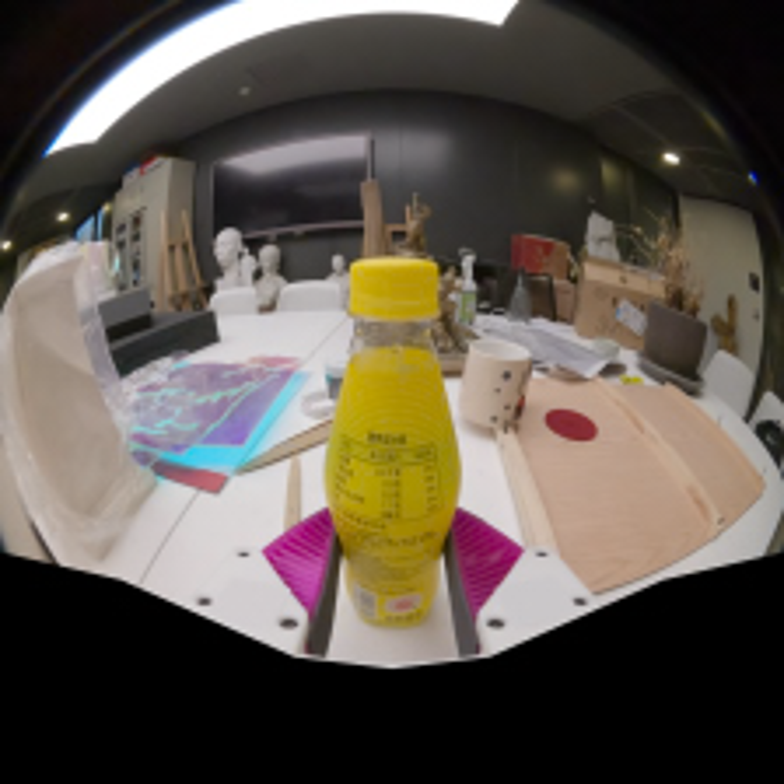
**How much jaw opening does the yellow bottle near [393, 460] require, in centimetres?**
around 4.5 cm

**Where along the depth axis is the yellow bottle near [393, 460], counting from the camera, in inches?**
around 4.0 in

